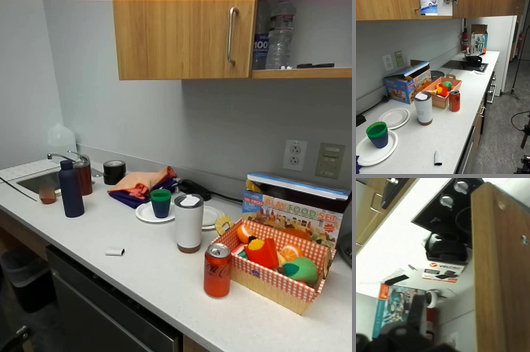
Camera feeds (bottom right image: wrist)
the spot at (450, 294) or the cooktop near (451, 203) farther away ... spot at (450, 294)
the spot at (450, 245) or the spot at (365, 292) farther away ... spot at (365, 292)
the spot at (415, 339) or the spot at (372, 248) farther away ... spot at (372, 248)
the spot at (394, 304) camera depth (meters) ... 1.39
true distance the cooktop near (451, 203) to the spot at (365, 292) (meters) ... 0.84
